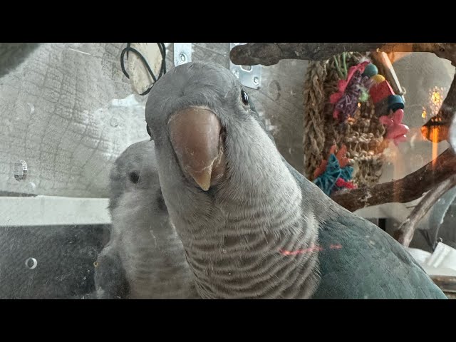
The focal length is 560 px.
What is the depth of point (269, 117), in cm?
28.3
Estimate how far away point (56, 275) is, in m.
0.289
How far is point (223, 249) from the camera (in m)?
0.271
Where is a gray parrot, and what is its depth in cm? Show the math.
Pixel: (261, 206)
Edge pixels: (147, 103), (444, 298)
Apparent size = sqrt((444 - 147)**2 + (298 - 103)**2) = 355 px
Actual size ~ 17.0 cm
Depth = focal length * actual size / apparent size = 560 * 17.0 / 355 = 26.8 cm
